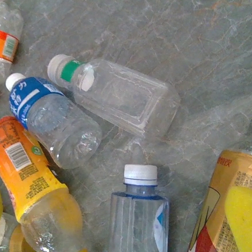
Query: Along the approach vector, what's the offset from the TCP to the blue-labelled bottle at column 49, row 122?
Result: Roughly 144 mm ahead of the tips.
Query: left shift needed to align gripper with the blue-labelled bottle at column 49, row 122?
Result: Yes
